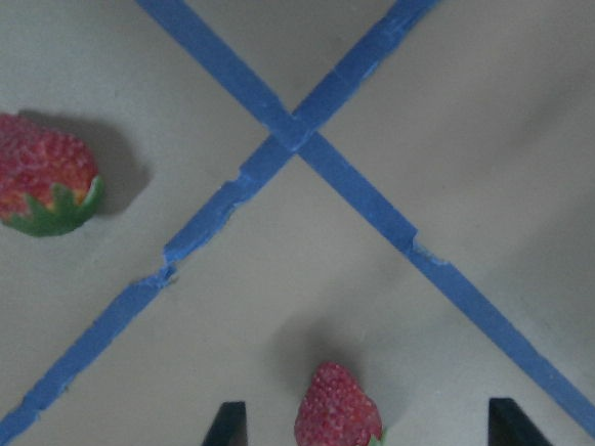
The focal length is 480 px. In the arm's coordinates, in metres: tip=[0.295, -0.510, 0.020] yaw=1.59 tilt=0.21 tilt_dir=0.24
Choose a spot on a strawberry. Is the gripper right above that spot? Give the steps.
Strawberry: pixel (51, 183)
Going straight down, the gripper lands at: (363, 409)
Gap right in the image ≈ -0.085 m
Gap up in the image ≈ 0.084 m
Image right, in the arm's axes = (cos(yaw), sin(yaw)) = (cos(1.59), sin(1.59)) = (-0.019, 1.000)
Image up, in the arm's axes = (-sin(yaw), cos(yaw)) = (-1.000, -0.019)
Move = gap right × image right + gap up × image up = -0.085 × (-0.019, 1.000) + 0.084 × (-1.000, -0.019) = (-0.082, -0.087) m
Goal = tip + move = (0.295, -0.510) + (-0.082, -0.087) = (0.213, -0.597) m
Length of the move = √((-0.082)² + (-0.087)²) = 0.120 m
Lined up (within 0.02 m)? 0.120 ≥ 0.02, so no
